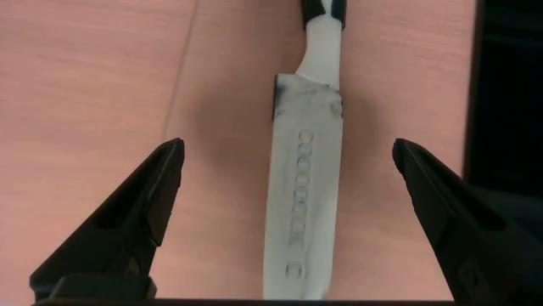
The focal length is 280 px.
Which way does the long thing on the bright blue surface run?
The surface is pinkish-brown, not blue, and the long thing on it runs roughly up and down the picture.
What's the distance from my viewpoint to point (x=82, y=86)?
roughly 20.7 cm
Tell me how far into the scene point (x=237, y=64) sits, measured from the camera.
roughly 20.9 cm
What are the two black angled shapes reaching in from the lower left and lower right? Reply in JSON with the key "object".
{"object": "gripper fingers"}
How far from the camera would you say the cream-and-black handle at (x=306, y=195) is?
roughly 17.5 cm
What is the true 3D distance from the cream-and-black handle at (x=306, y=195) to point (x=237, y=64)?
roughly 11.0 cm
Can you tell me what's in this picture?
A pale handle with a dark part at its top end lies on a pinkish-brown surface between two black gripper fingers, with something black along the right edge.
